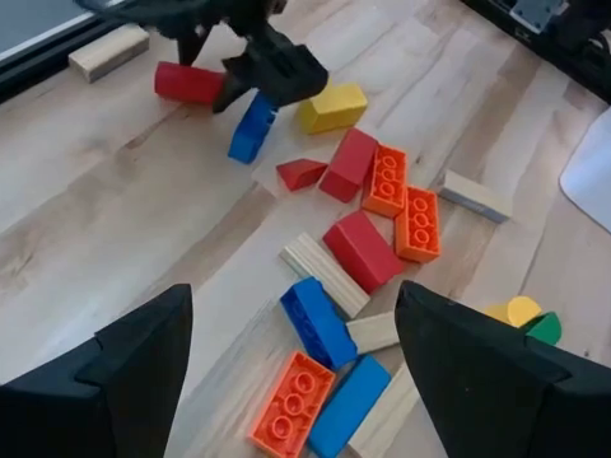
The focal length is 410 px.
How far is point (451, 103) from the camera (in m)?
0.48
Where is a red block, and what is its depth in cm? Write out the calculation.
Location: (357, 243)
Endpoints: (338, 221), (386, 282)
Size in the image = sqrt((386 - 338)^2 + (282 - 221)^2) = 78 px
Actual size: about 6.0 cm
Distance = focal length * actual size / size in the image = 410 * 6.0 / 78 = 31.5 cm
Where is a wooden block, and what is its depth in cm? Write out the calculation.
Location: (111, 51)
Endpoints: (102, 37), (118, 65)
Size in the image = sqrt((118 - 102)^2 + (65 - 37)^2) = 32 px
Actual size: about 2.8 cm
Distance = focal length * actual size / size in the image = 410 * 2.8 / 32 = 35.9 cm
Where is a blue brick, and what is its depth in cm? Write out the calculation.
Location: (362, 387)
Endpoints: (331, 396), (363, 419)
Size in the image = sqrt((363 - 331)^2 + (419 - 396)^2) = 39 px
Actual size: about 2.7 cm
Distance = focal length * actual size / size in the image = 410 * 2.7 / 39 = 28.4 cm
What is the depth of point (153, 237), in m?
0.32
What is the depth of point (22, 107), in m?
0.34
